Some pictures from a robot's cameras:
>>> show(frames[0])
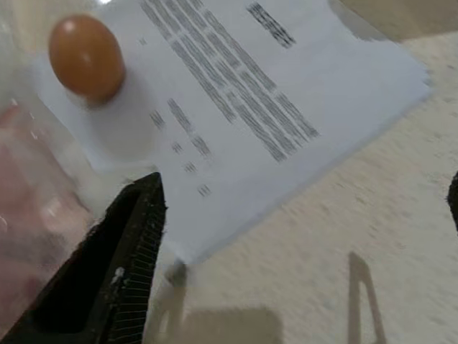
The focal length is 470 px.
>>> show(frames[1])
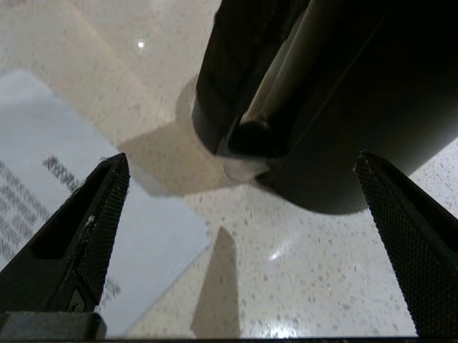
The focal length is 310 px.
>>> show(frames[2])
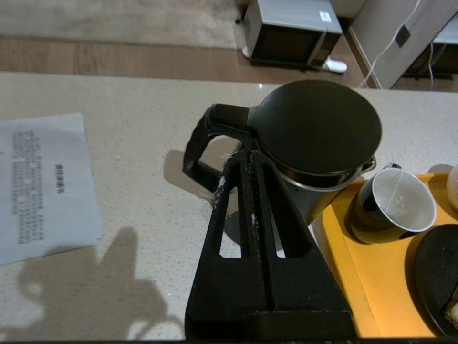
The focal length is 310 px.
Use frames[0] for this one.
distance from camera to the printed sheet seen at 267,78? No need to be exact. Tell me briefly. Looks like 26 cm.
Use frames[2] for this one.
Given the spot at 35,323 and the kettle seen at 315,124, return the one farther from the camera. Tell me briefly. the spot at 35,323
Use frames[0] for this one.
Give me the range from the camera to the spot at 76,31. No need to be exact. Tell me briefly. Roughly 27 cm.
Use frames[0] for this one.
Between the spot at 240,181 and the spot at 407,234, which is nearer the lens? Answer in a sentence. The spot at 407,234 is closest.
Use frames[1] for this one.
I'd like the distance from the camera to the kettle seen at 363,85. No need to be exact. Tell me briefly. Roughly 15 cm.
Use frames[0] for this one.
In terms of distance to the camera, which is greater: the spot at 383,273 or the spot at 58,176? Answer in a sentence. I think the spot at 58,176.
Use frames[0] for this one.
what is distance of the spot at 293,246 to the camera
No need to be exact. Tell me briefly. About 22 cm.
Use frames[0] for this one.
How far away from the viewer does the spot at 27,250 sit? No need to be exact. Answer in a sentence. I'd estimate 22 cm.
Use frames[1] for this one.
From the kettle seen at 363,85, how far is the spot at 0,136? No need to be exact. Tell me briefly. Somewhere around 23 cm.
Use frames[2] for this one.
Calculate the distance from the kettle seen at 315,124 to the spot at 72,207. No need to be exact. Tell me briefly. Approximately 33 cm.
